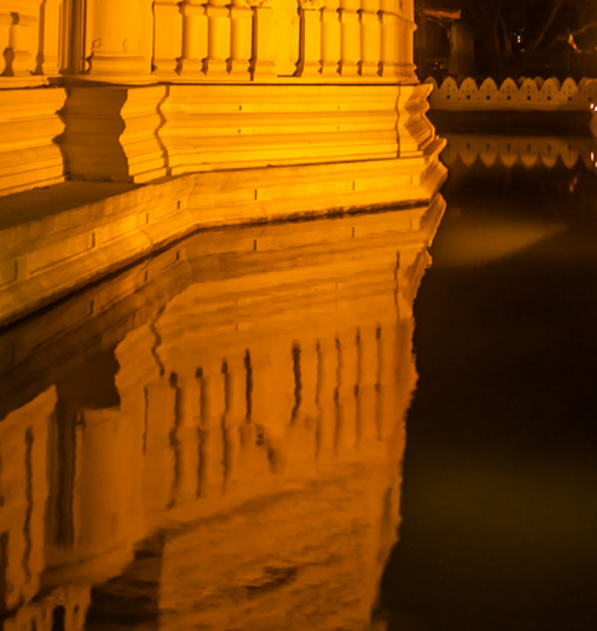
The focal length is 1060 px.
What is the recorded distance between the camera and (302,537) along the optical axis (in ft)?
15.4

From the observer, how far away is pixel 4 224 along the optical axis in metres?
8.35

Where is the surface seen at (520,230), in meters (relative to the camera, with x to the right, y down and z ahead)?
(2.90, -1.12, 13.60)

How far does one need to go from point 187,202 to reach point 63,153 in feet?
5.89

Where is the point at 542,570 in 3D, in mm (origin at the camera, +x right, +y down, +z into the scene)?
(999, 1027, 4418)

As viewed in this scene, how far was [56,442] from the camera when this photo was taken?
5.88 m

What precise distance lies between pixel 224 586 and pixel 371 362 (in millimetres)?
3447

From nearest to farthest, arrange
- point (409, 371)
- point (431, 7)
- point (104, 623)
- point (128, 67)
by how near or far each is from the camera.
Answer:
point (104, 623), point (409, 371), point (128, 67), point (431, 7)

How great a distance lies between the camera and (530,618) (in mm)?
4027

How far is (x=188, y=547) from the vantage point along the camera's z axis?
462 cm

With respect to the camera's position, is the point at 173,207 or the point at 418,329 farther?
the point at 173,207

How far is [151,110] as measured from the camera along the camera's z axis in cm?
1313

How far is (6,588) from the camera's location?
4269mm

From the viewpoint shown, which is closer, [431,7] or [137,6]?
[137,6]

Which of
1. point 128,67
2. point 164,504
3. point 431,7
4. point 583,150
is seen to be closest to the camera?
point 164,504

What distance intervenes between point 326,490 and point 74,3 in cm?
892

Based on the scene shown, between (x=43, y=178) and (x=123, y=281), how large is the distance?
6.89ft

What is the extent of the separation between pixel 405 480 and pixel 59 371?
113 inches

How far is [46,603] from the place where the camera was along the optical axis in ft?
13.6

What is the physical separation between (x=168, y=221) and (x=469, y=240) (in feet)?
12.0

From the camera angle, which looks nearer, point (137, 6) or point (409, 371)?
point (409, 371)

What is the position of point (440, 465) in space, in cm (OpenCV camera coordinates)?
(75, 77, 562)

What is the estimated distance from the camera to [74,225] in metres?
9.58
